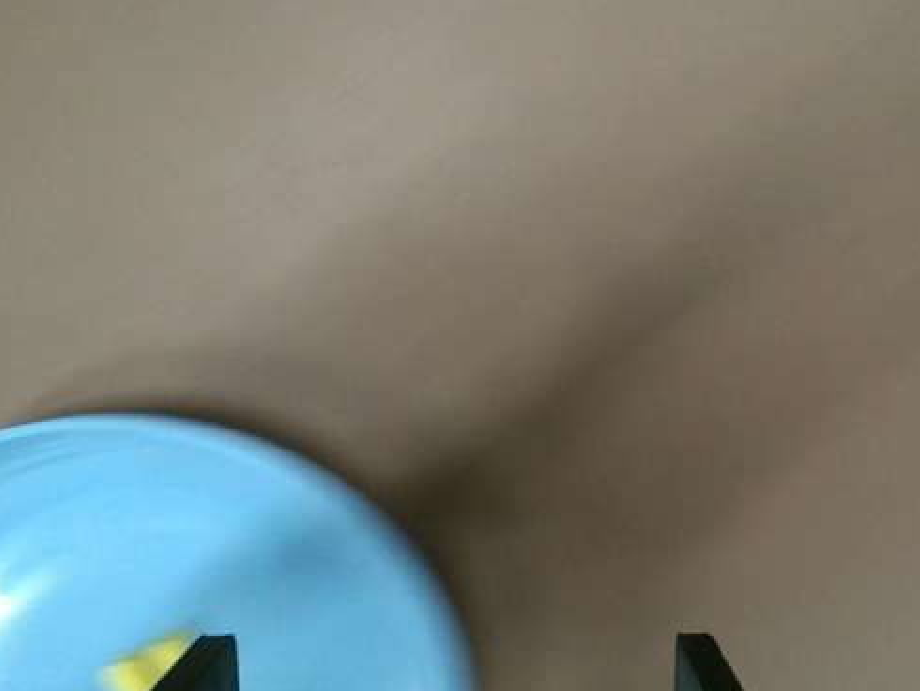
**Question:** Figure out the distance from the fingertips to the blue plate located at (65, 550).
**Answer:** It measures 136 millimeters.

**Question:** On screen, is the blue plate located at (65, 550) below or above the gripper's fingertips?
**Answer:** The blue plate located at (65, 550) appears above the gripper's fingertips in the shot.

